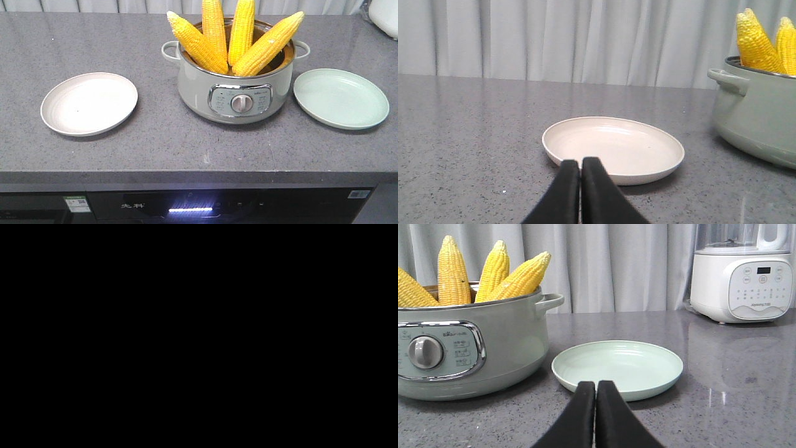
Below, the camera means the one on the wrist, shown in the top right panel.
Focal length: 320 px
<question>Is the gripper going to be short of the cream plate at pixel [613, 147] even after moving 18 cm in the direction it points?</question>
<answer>Yes.</answer>
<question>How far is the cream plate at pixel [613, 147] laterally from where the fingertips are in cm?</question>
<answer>Right: 5.3 cm.</answer>
